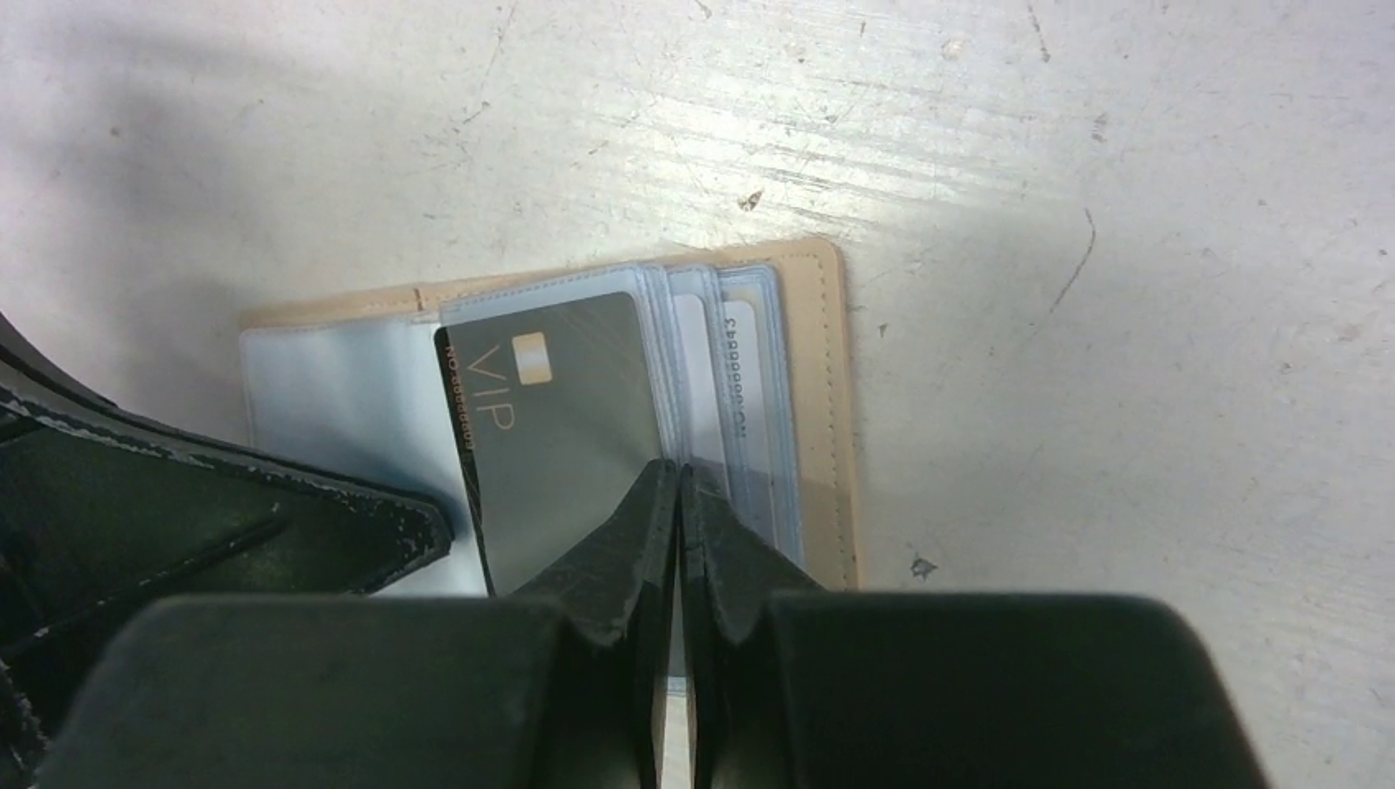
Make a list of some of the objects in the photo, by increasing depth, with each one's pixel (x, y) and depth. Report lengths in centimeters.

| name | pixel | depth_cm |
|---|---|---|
| beige card holder | [810, 270] | 14.8 |
| white card | [742, 354] | 14.9 |
| white card | [706, 441] | 15.3 |
| black card | [555, 421] | 16.3 |

